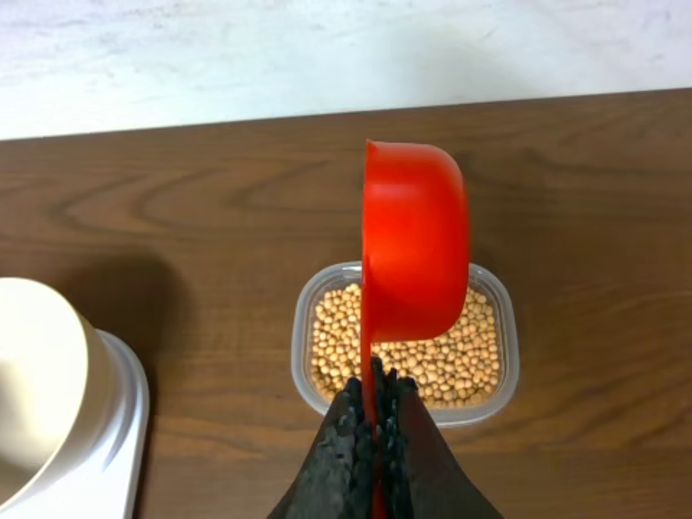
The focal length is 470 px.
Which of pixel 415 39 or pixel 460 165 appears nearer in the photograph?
pixel 415 39

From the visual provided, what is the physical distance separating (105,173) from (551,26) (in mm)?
476

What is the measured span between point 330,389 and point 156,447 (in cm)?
16.7

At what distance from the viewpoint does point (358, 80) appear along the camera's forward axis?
0.472m

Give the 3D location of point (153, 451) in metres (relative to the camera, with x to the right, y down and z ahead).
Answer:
(-0.158, 0.158, 0.389)

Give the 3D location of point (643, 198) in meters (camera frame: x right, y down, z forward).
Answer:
(0.288, -0.059, 0.439)

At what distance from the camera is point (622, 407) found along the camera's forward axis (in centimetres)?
36.3

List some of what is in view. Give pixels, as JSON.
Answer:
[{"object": "red scoop", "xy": [413, 237]}, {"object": "clear plastic tub", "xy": [513, 368]}]

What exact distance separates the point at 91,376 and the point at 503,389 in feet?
0.919

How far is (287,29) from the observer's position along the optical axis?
41.7cm

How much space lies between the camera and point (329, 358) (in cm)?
35.2

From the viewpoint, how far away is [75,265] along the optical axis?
474 millimetres

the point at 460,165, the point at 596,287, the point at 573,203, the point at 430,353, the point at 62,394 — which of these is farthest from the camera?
the point at 460,165

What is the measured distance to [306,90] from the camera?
0.484m

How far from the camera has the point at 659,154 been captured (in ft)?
1.498

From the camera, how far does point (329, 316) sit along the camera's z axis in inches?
14.34

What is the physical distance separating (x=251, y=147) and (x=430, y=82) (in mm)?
201

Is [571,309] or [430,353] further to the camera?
[571,309]
